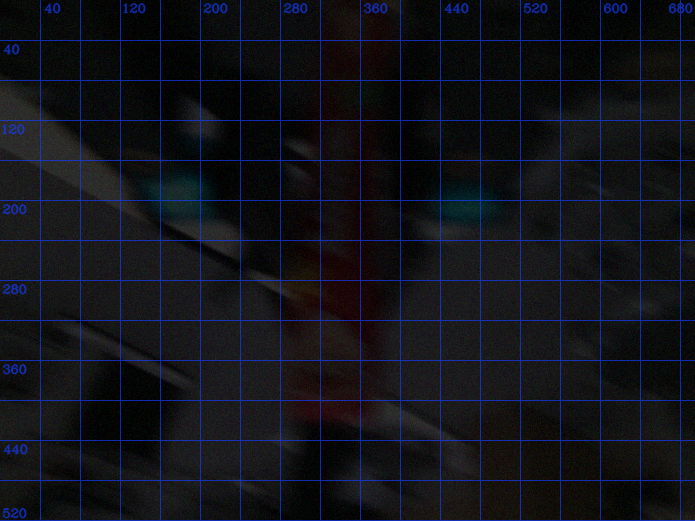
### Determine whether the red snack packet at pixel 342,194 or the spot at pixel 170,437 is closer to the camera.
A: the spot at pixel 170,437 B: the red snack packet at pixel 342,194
B

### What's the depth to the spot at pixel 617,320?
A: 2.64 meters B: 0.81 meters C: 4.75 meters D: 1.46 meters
B

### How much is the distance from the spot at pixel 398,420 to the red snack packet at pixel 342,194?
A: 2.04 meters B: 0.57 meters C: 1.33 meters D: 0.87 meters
A

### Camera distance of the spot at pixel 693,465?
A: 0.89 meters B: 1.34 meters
B

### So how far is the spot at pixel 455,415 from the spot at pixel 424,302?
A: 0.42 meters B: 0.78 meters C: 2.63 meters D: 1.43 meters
B

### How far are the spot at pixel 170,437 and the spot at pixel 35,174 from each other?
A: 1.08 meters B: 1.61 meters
B

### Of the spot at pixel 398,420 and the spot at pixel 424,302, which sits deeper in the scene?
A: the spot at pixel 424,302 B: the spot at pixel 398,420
B

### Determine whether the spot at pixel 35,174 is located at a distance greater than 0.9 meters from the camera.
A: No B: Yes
B

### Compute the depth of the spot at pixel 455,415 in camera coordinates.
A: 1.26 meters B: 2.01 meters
B

